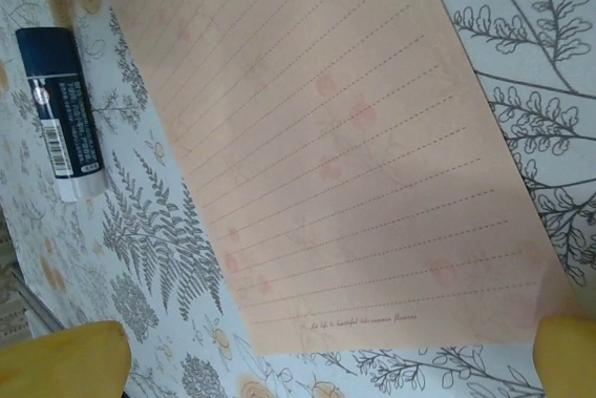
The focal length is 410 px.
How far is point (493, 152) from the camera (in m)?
0.094
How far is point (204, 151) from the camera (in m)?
0.173
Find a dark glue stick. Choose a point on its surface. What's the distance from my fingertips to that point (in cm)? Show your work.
Where the fingertips would meet: pixel (332, 338), depth ≈ 9.3 cm
Dark glue stick: pixel (47, 48), depth ≈ 21.6 cm
Forward = object depth - fingertip depth = 21.6 - 9.3 = 12.3 cm
Right of the fingertips ≈ -15.0 cm
Down from the fingertips ≈ -10.7 cm
Distance = sqrt(forward^2 + right^2 + down^2) = sqrt(12.3^2 + (-15.0)^2 + (-10.7)^2) = 22.2 cm
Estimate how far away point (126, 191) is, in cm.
23.8
